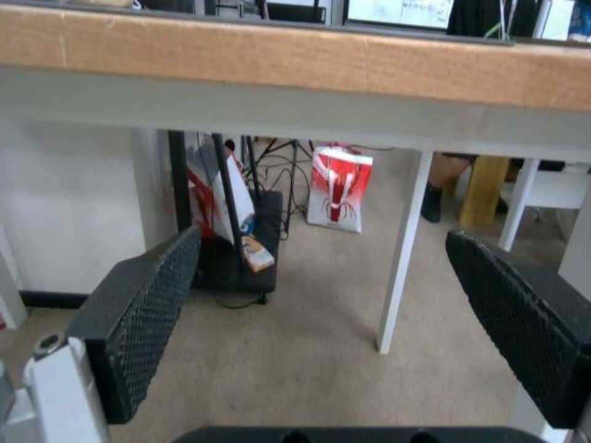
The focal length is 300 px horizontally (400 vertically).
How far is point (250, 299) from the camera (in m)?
1.145
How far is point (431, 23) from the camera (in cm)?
239.1
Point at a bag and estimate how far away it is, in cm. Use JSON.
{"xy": [341, 171], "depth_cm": 150.9}
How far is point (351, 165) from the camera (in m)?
1.500
